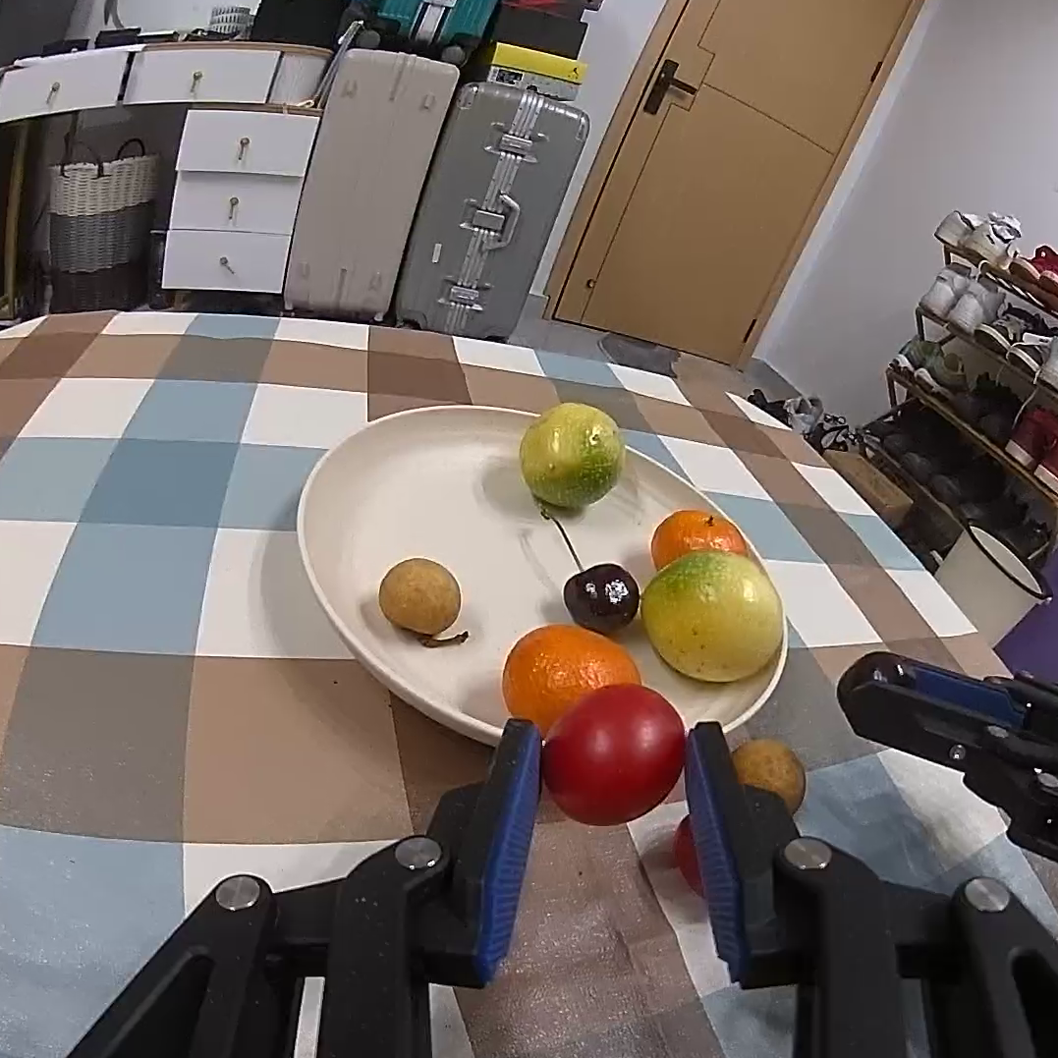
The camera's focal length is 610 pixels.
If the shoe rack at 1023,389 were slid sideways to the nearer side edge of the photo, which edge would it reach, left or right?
Right.
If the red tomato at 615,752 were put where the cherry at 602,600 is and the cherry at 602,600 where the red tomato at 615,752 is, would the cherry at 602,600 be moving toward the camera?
Yes.
